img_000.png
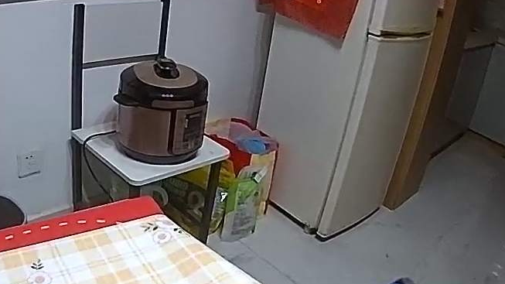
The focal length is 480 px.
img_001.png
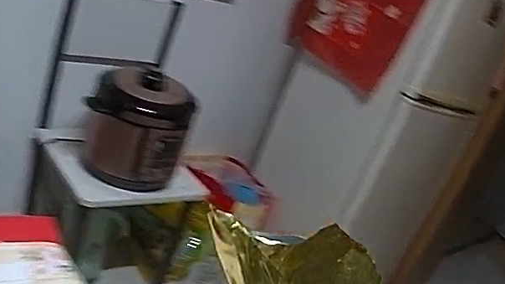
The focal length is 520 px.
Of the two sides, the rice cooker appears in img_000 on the left.
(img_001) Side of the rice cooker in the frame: left.
